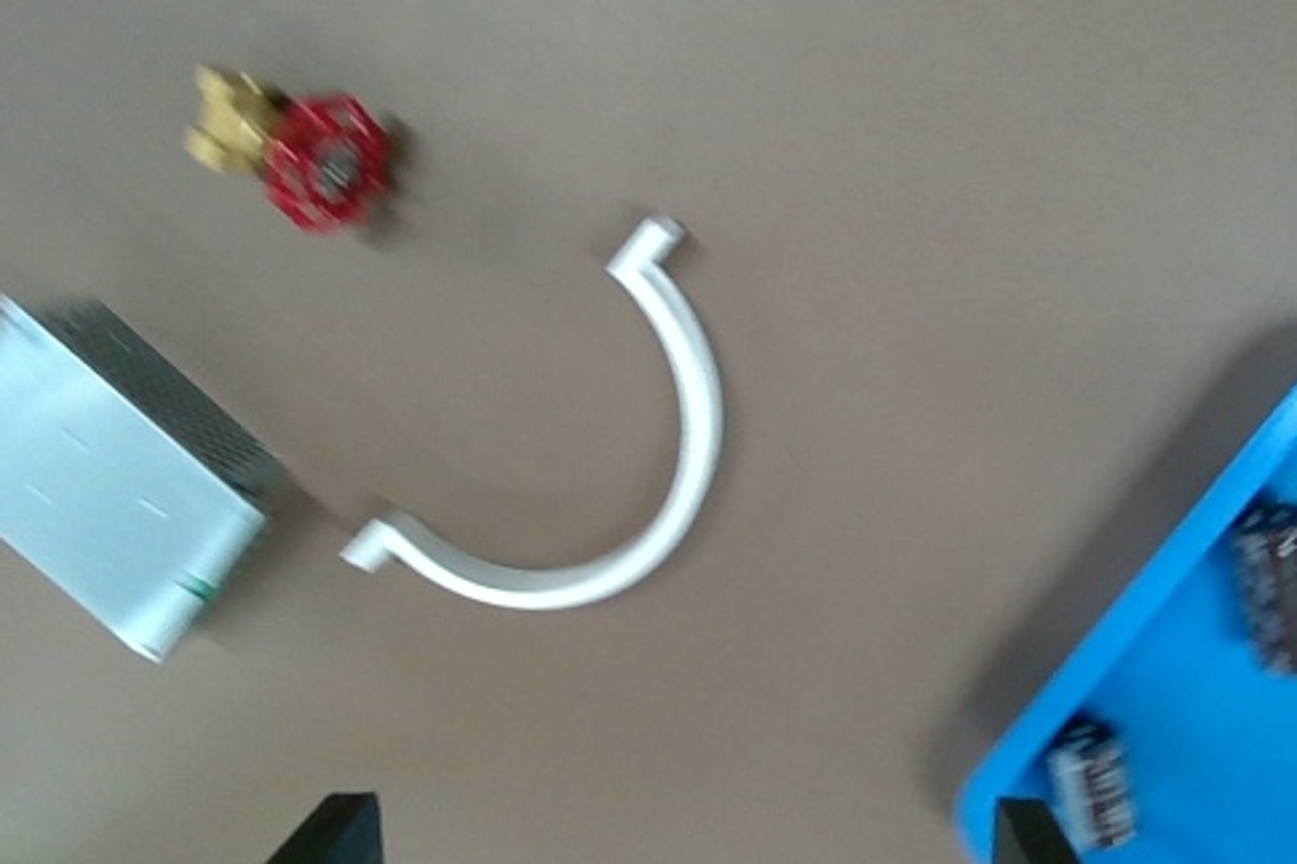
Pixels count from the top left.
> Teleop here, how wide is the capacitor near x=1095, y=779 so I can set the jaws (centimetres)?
3.0 centimetres
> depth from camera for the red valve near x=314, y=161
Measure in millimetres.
377 millimetres
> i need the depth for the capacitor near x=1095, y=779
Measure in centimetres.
41.2 centimetres
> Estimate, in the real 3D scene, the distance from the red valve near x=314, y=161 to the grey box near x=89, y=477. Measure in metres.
0.173 metres
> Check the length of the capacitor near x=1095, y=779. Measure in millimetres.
51 millimetres
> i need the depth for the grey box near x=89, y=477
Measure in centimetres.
42.9 centimetres
